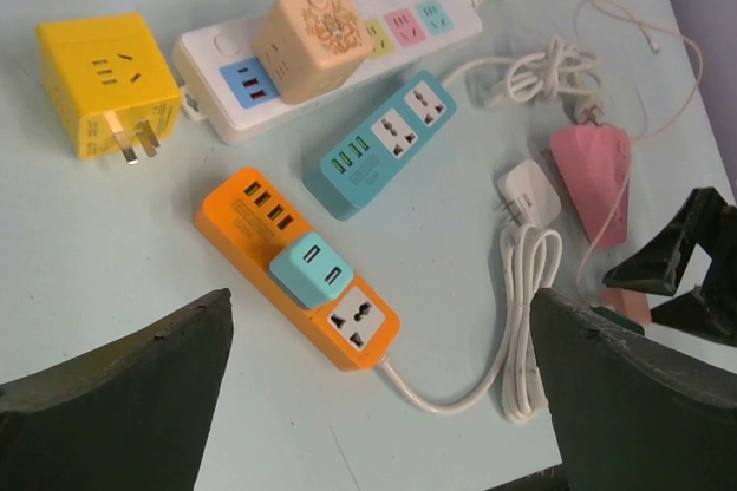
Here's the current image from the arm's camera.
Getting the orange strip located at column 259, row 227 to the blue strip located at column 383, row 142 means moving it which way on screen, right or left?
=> right
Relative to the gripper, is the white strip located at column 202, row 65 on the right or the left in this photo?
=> left
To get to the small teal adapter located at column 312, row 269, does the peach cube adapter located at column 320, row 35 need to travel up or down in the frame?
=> down
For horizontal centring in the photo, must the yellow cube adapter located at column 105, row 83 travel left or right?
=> right
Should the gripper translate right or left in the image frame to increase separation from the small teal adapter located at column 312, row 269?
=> right
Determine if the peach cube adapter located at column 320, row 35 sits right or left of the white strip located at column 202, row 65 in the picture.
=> right
